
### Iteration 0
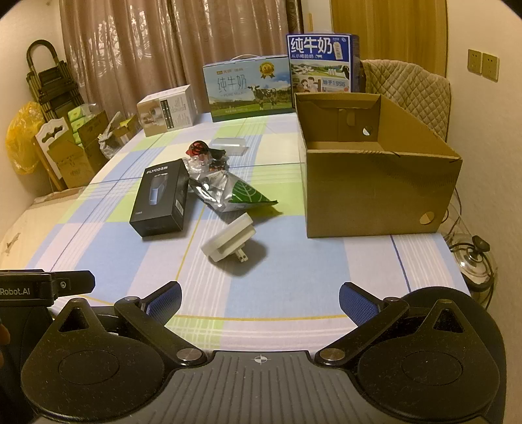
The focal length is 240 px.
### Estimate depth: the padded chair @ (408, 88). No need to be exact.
about 68 centimeters


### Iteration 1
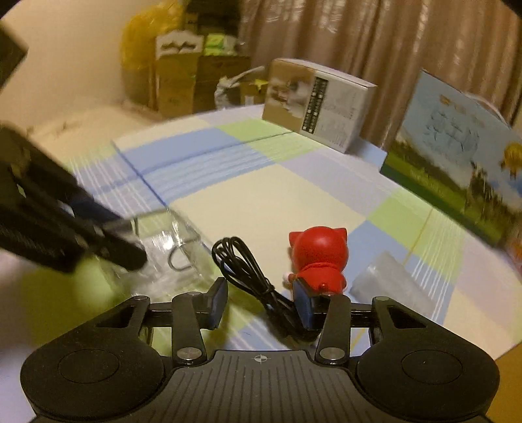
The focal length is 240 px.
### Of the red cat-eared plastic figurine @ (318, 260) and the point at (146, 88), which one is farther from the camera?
the point at (146, 88)

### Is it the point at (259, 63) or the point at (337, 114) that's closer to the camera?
the point at (337, 114)

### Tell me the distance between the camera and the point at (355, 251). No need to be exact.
about 23 centimeters

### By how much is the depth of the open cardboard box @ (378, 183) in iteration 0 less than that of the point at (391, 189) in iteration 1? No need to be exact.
8 centimeters

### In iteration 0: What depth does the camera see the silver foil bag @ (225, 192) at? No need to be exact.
about 37 centimeters

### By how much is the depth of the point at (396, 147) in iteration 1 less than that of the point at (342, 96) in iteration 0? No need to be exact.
14 centimeters

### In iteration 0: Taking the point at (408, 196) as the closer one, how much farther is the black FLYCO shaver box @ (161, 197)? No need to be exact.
about 9 centimeters

